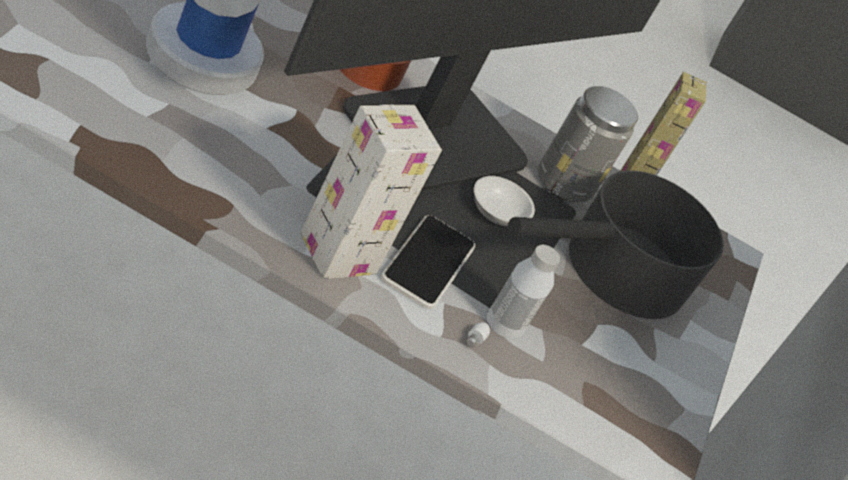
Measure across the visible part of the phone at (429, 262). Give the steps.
Physical size ≈ 6.9 cm
Endpoints: (404, 245), (453, 278)
Size in pixels = sqrt((453 - 404)^2 + (278 - 245)^2) = 59 px
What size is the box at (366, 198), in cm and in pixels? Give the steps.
Physical size ≈ 21.5 cm
Endpoints: (330, 277), (410, 106)
Size in pixels = sqrt((410 - 330)^2 + (277 - 106)^2) = 189 px
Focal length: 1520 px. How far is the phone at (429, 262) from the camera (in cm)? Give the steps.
Distance from the camera = focal length * physical size / size in pixels = 1520 * 6.9 / 59 = 177.8 cm
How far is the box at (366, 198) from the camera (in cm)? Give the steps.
Distance from the camera = focal length * physical size / size in pixels = 1520 * 21.5 / 189 = 172.9 cm
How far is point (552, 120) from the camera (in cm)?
323.9
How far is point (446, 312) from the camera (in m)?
1.742
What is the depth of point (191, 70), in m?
1.827
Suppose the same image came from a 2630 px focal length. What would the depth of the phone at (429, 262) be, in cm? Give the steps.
Distance from the camera = focal length * physical size / size in pixels = 2630 * 6.9 / 59 = 307.6 cm
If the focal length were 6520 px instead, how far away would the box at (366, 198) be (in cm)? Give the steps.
Distance from the camera = focal length * physical size / size in pixels = 6520 * 21.5 / 189 = 741.7 cm
